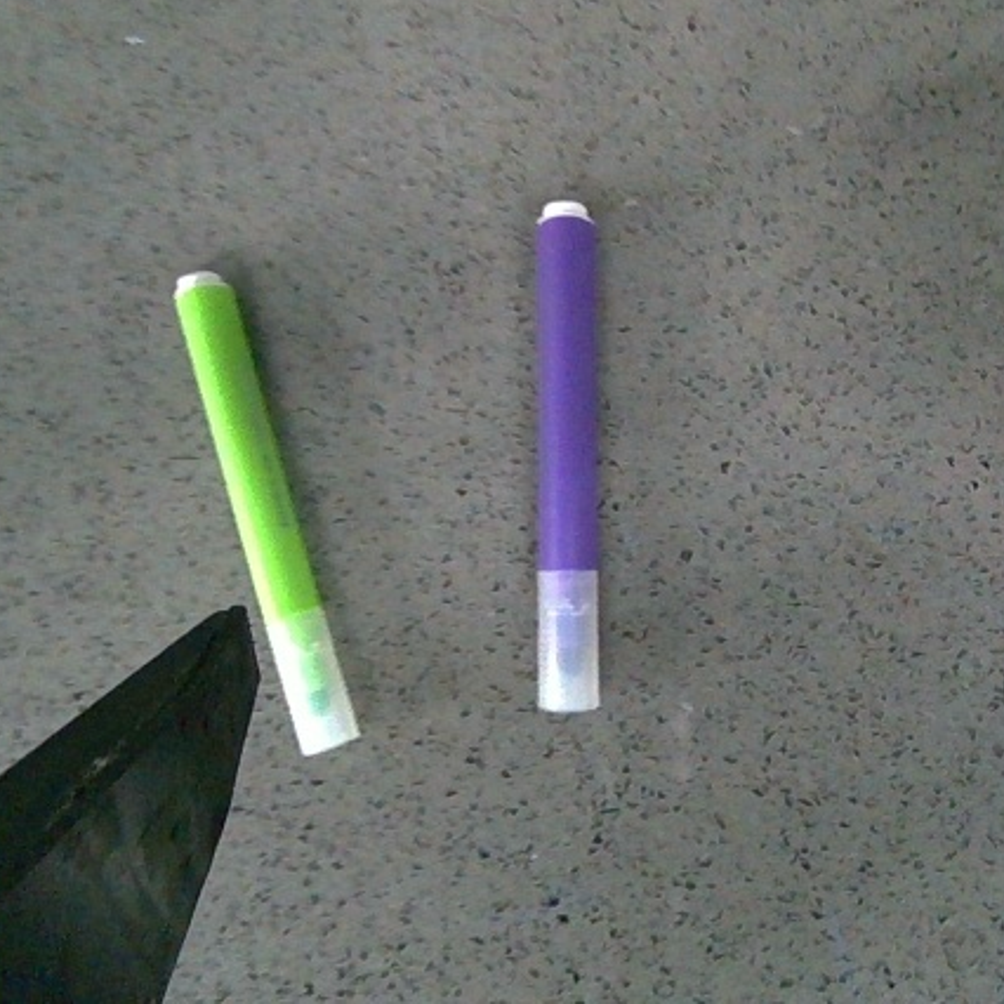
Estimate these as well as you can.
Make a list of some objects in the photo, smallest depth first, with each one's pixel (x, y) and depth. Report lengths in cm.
purple marker: [566, 234]; 24.9 cm
green marker: [253, 472]; 25.0 cm

